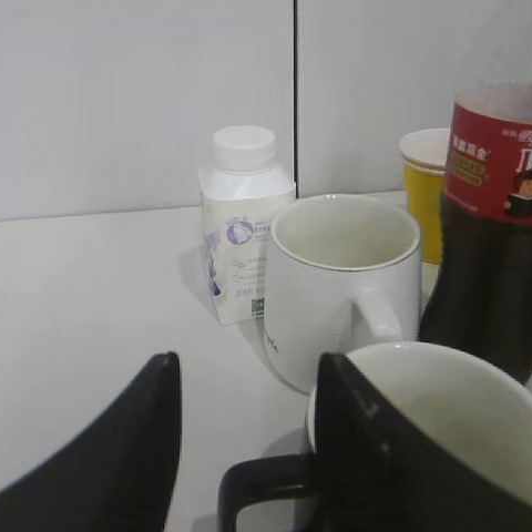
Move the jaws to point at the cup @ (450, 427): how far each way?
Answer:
Jog 3.2 inches right and 2.6 inches down.
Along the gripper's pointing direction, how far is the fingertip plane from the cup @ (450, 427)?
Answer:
Roughly 3.0 inches ahead of the tips.
